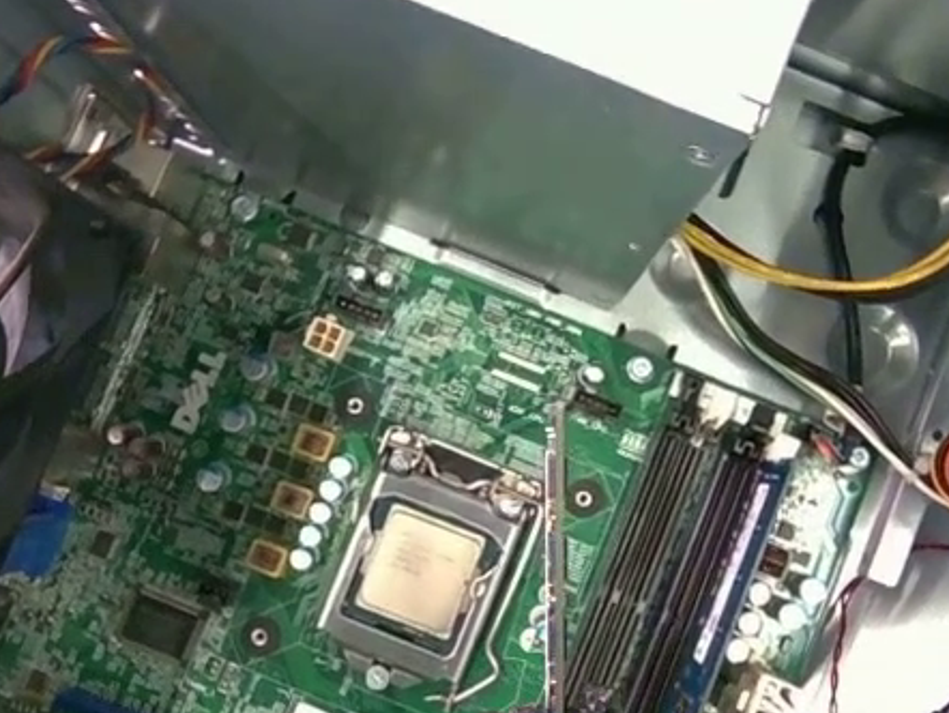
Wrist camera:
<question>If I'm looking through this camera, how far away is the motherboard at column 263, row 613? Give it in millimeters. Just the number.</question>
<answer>256</answer>
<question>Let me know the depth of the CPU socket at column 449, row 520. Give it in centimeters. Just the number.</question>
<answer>25</answer>
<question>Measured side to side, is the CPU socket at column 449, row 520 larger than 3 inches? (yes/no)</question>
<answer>No.</answer>
